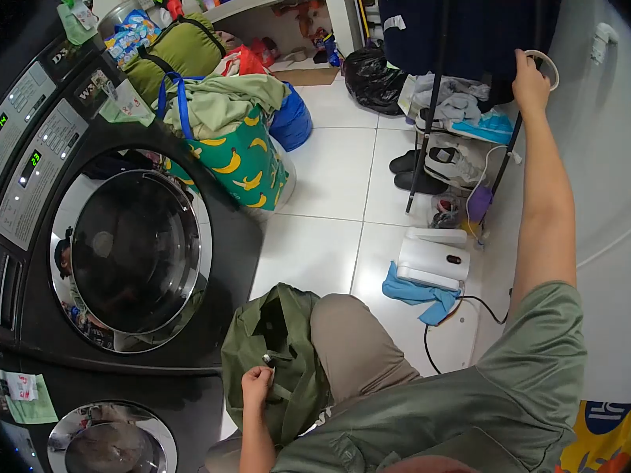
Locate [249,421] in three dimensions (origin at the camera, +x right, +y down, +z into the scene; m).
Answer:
(-0.139, 0.365, 0.368)

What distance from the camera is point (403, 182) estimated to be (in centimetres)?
102.2

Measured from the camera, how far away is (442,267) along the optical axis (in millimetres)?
762

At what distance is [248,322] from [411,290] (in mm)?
552

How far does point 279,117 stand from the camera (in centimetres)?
109.1

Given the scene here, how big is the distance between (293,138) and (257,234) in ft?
1.842

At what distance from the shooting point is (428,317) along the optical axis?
756 millimetres

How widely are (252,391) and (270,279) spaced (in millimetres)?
581

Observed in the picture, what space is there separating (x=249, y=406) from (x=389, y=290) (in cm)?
60.4

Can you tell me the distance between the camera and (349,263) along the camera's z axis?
3.061 ft

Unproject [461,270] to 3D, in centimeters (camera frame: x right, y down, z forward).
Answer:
(51.7, 11.9, 74.3)

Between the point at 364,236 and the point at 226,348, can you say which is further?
the point at 364,236

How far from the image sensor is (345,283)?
903mm

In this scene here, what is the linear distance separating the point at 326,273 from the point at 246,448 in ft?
2.285

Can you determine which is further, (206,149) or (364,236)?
(364,236)

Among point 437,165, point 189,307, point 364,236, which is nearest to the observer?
point 189,307

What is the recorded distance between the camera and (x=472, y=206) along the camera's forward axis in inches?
28.50

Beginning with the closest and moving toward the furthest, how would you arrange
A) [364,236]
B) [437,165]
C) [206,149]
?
1. [206,149]
2. [437,165]
3. [364,236]

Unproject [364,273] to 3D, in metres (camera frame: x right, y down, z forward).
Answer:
(0.189, 0.145, 0.922)

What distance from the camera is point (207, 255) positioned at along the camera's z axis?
73.4 cm

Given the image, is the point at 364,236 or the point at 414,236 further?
the point at 364,236

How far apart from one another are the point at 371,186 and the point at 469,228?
1.540ft

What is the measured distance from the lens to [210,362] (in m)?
0.868
